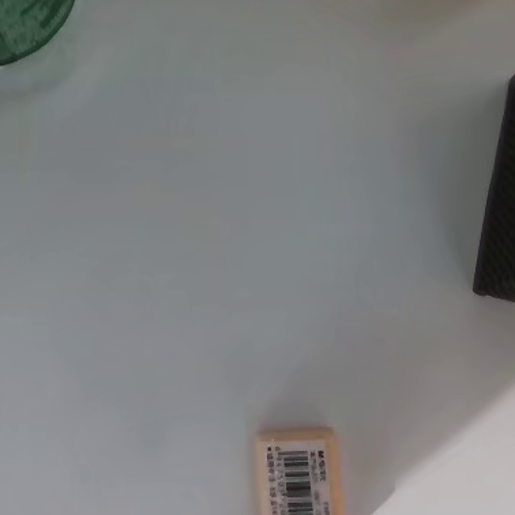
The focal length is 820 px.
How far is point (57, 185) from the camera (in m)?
0.266
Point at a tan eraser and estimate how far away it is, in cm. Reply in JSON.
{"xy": [299, 480], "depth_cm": 22.7}
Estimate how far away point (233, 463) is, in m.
0.240
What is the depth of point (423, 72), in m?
0.266
